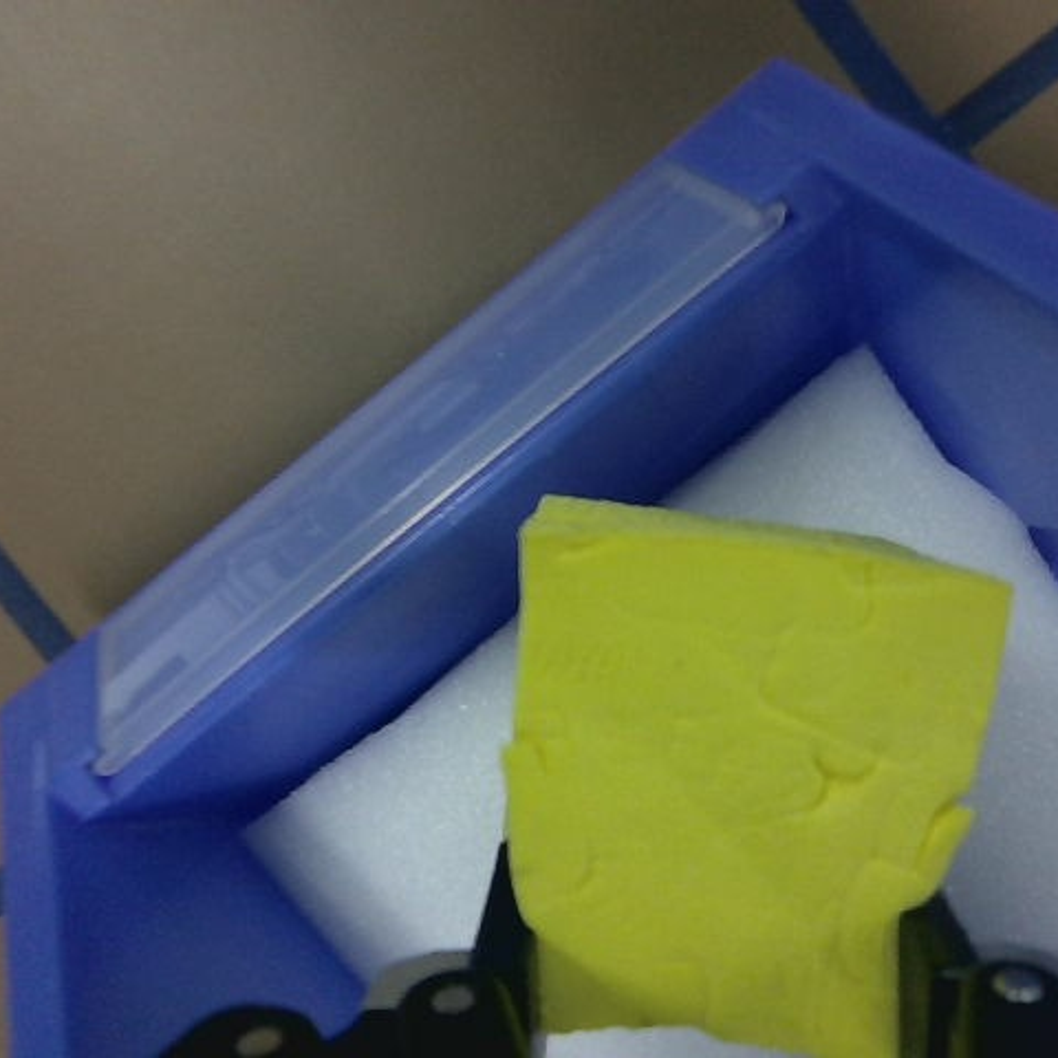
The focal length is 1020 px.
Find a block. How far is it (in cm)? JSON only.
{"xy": [739, 781], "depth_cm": 11.8}
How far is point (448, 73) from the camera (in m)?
0.235
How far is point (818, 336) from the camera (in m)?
0.202
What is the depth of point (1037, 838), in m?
0.214
